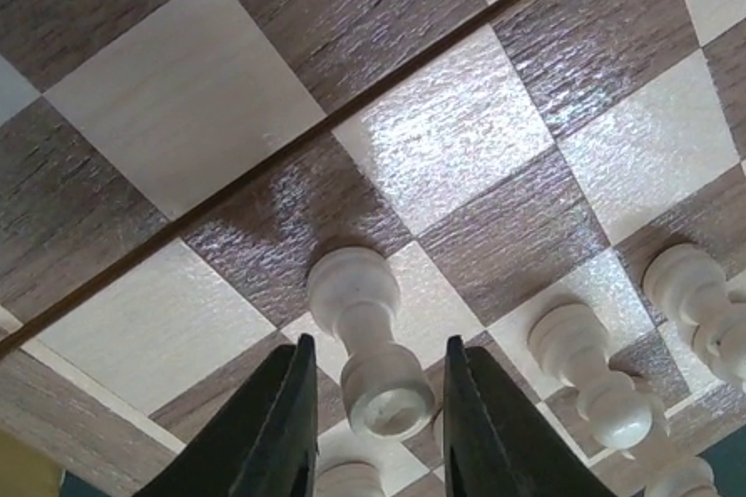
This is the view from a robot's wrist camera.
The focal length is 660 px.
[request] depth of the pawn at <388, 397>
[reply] Approximately 91 mm
